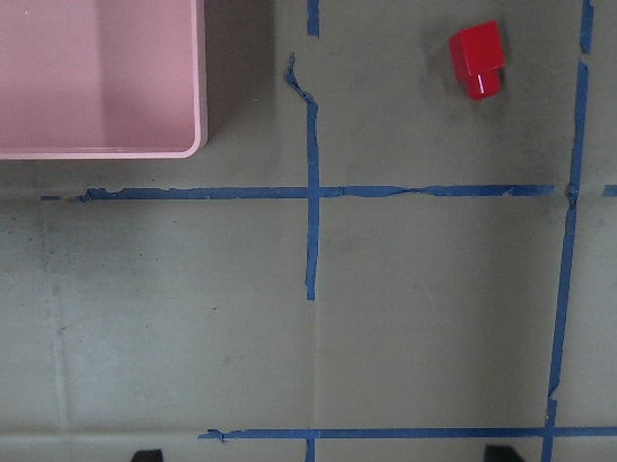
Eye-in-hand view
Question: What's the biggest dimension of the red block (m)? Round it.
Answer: Looks like 0.06 meters.

